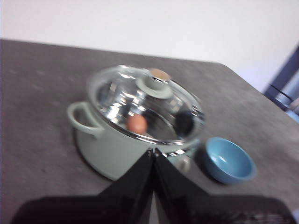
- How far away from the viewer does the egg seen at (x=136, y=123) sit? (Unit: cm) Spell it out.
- Forty-three centimetres.
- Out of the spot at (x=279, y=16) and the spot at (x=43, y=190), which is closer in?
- The spot at (x=43, y=190).
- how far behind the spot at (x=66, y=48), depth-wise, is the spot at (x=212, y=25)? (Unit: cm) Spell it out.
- Twenty-five centimetres.
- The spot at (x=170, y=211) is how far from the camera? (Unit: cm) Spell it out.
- Eight centimetres.
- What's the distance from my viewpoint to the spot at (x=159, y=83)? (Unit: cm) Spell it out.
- Thirty-seven centimetres.
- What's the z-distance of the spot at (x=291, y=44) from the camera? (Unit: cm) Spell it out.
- One hundred forty-one centimetres.
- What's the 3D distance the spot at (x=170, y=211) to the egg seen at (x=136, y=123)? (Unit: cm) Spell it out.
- Thirty-six centimetres.
